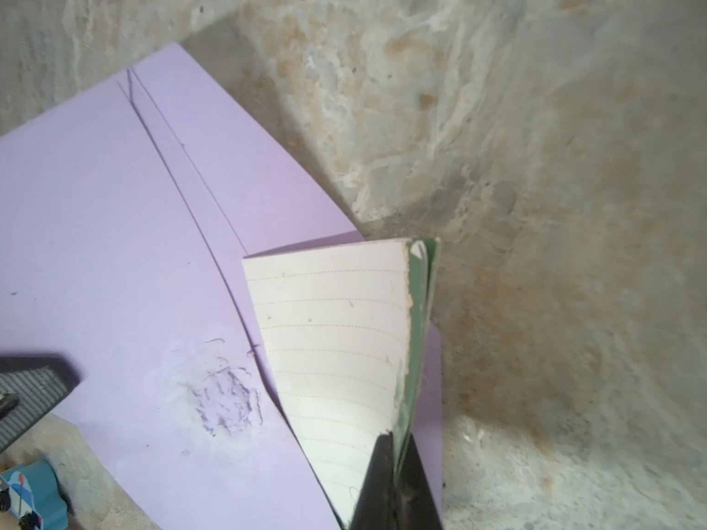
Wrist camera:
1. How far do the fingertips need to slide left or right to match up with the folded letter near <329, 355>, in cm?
It comes to 2 centimetres left.
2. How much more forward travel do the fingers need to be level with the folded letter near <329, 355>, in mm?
Around 26 millimetres forward.
